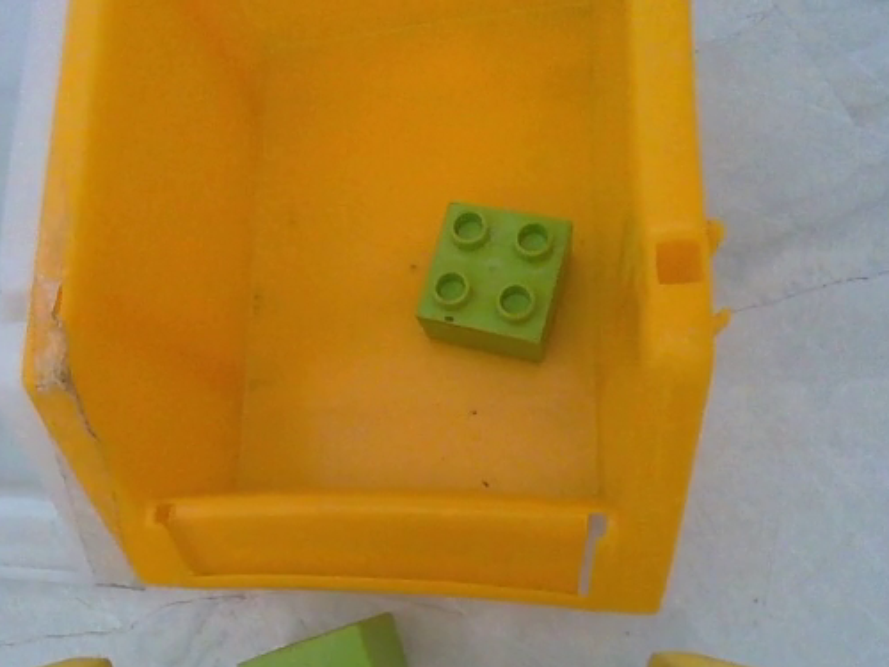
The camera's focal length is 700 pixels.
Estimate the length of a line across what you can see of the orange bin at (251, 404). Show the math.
Real size ≈ 12.1 cm
Edges: (35, 270), (710, 309)
Apparent size = √((710 − 35)² + (309 − 270)²) = 676 px
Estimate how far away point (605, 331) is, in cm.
16.3
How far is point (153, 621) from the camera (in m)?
0.20
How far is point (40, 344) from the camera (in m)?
0.13
